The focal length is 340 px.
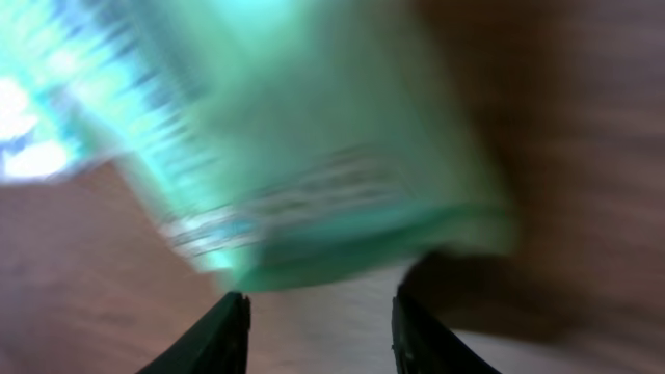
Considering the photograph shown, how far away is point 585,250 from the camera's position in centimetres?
7.3

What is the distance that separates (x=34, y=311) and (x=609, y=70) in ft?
0.94

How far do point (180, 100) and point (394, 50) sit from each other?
0.215 feet

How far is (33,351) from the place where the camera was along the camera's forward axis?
0.23 meters

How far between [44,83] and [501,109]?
0.15 m

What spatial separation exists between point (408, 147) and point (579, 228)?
0.132ft

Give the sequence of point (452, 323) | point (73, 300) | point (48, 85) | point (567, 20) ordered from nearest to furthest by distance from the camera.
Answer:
1. point (567, 20)
2. point (452, 323)
3. point (48, 85)
4. point (73, 300)

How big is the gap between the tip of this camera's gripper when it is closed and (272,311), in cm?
3.3

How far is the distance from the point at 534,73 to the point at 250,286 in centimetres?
10.4

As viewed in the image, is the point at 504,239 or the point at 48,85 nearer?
the point at 504,239

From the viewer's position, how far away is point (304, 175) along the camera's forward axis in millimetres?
94

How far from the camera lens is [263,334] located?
125 millimetres

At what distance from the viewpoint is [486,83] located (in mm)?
69

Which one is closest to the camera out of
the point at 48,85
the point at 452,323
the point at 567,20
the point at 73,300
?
the point at 567,20

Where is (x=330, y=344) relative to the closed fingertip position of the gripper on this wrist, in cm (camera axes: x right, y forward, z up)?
(0.1, 1.8, -1.9)

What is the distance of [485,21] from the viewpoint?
65mm

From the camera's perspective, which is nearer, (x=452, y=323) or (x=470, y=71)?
(x=470, y=71)

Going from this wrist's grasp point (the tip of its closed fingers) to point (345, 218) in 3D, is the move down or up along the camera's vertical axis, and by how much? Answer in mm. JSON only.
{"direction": "up", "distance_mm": 26}

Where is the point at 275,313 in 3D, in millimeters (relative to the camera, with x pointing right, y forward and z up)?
(-19, 118, -45)

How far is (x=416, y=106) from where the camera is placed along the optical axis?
0.251ft

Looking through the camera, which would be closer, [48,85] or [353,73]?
[353,73]

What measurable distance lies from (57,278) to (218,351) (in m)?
0.16

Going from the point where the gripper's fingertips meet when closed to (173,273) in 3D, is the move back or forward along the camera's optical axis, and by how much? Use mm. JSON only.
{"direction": "forward", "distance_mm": 39}

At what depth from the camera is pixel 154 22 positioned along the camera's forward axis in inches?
3.71

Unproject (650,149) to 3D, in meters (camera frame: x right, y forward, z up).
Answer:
(0.060, 0.063, 0.007)

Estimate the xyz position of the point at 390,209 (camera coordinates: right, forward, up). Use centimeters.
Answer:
(1.6, 8.8, -0.6)

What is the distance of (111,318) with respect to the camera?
16.8 cm
